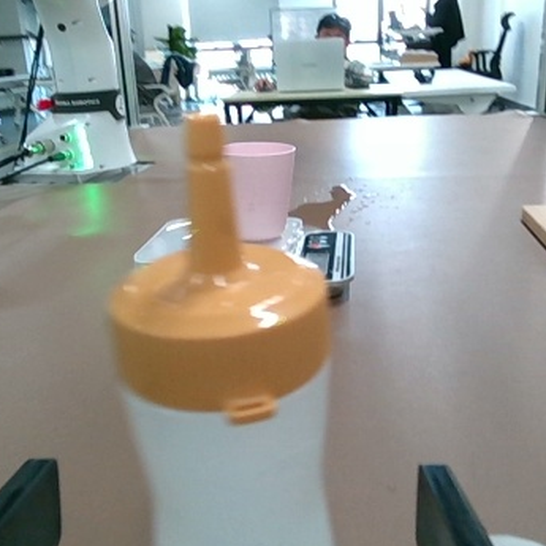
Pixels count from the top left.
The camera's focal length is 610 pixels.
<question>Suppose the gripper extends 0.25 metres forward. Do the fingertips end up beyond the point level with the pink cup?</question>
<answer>No</answer>
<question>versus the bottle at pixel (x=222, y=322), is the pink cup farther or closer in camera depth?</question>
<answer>farther</answer>
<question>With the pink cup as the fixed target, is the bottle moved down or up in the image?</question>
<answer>up</answer>
